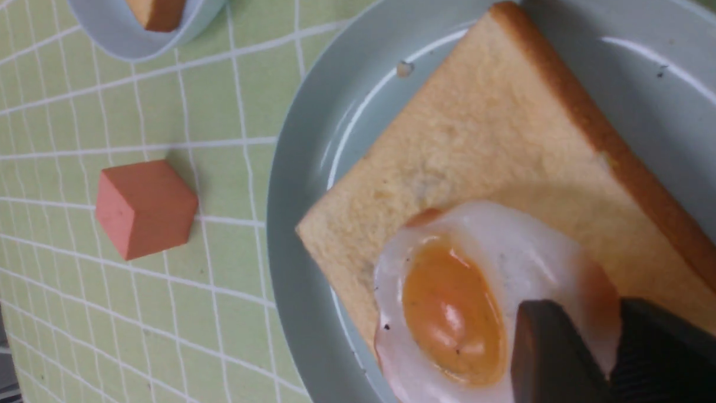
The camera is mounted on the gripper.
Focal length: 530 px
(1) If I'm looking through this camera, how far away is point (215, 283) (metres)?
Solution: 0.295 metres
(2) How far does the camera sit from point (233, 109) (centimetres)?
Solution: 25.6 centimetres
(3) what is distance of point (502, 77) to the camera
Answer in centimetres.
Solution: 14.0 centimetres
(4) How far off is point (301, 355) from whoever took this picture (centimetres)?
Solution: 22.1 centimetres
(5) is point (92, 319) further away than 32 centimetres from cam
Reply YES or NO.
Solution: YES
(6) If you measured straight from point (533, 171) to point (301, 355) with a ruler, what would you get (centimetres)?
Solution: 13.0 centimetres
